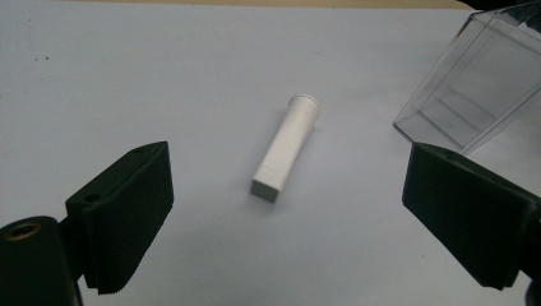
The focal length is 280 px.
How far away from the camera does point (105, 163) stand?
0.592 ft

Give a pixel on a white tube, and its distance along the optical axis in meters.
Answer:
[286, 148], 0.187 meters

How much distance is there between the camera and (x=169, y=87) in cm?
23.7

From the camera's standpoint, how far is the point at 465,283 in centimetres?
17.3

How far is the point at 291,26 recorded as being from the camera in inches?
13.56

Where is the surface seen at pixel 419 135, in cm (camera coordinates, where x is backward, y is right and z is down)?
(-24.0, 12.9, -1.5)

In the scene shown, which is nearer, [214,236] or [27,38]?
[214,236]

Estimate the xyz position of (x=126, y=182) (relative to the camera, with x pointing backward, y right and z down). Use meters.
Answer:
(-0.071, -0.037, 0.008)

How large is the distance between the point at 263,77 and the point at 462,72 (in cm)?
16.2

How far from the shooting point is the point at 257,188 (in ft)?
0.578

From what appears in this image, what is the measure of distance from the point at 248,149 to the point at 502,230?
161mm

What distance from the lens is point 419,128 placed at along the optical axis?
23.9 cm

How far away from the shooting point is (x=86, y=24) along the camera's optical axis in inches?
10.72

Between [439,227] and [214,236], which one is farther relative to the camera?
[214,236]

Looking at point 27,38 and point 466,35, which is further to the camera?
point 27,38

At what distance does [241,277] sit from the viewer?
0.497ft

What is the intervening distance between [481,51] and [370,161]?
10.5cm
